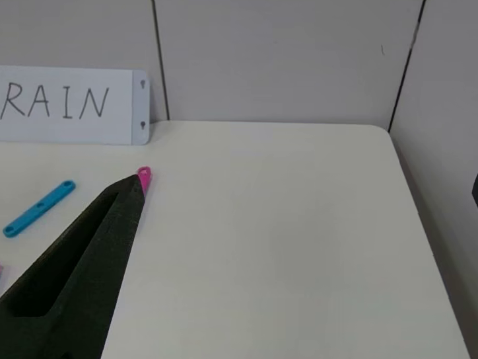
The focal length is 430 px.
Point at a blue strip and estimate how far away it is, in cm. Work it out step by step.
Location: (36, 211)
Opposite edges: (5, 235), (73, 182)
Span in the image = √((73 − 5)² + (235 − 182)²) = 86 px
Real span ≈ 11.3 cm
Distance = focal length × real span / span in the image = 430 × 11.3 / 86 = 56.5 cm
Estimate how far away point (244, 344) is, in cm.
46.2
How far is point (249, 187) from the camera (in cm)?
64.1
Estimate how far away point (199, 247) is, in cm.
55.5
